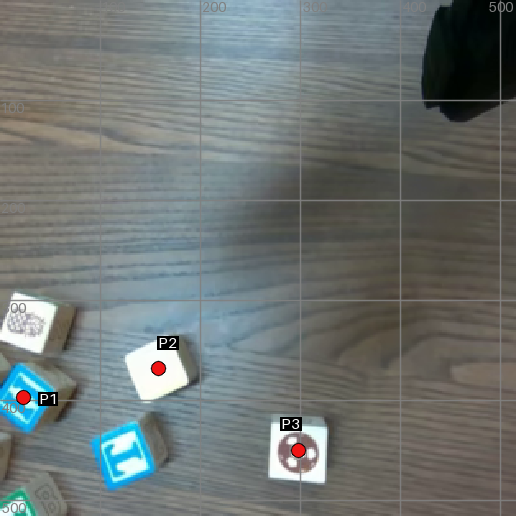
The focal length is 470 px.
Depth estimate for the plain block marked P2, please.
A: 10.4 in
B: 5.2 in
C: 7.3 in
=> A
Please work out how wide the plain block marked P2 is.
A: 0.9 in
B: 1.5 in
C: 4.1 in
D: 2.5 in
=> B
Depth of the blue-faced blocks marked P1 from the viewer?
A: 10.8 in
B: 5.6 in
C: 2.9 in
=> A
